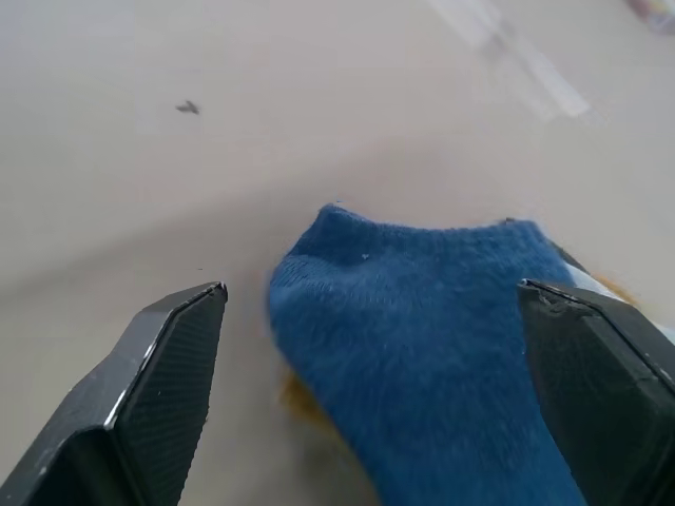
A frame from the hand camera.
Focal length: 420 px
Q1. If I'm looking through this camera, how far away is the surface at (139, 402)?
A1. 0.061 metres

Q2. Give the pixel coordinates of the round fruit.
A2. not in frame

Q3. Report the depth value at the royal blue sock at (422, 337).
A3. 0.118 metres

Q4. depth from camera for the surface at (175, 441)
A4. 0.071 metres

